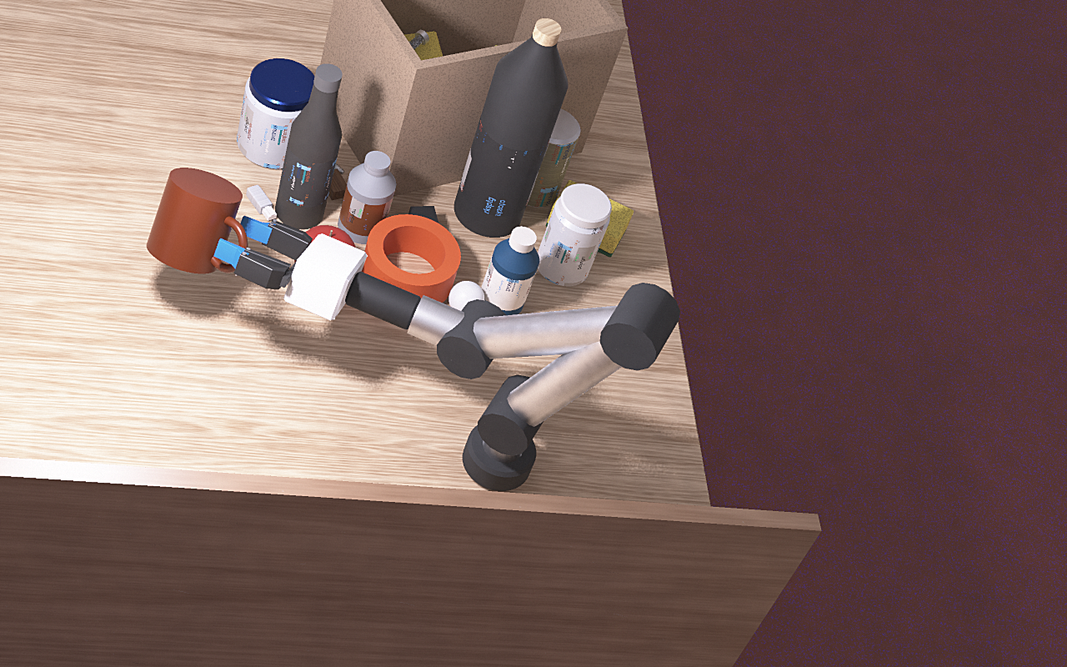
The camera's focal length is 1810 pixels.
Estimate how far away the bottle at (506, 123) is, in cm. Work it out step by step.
Physical span ≈ 8.5 cm
Edge pixels: (481, 115), (549, 138)
Span in pixels = √((549 - 481)² + (138 - 115)²) = 72 px
Distance = focal length × physical span / span in pixels = 1810 × 8.5 / 72 = 213.7 cm
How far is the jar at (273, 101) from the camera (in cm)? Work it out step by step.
Physical span ≈ 13.3 cm
Edge pixels: (250, 160), (290, 60)
Span in pixels = √((290 - 250)² + (160 - 60)²) = 108 px
Distance = focal length × physical span / span in pixels = 1810 × 13.3 / 108 = 222.9 cm
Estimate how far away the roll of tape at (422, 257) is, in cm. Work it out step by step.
Physical span ≈ 11.3 cm
Edge pixels: (369, 233), (456, 272)
Span in pixels = √((456 - 369)² + (272 - 233)²) = 95 px
Distance = focal length × physical span / span in pixels = 1810 × 11.3 / 95 = 215.3 cm
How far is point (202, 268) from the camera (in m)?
1.977
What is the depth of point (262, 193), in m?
2.200
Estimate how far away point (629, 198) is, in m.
2.375
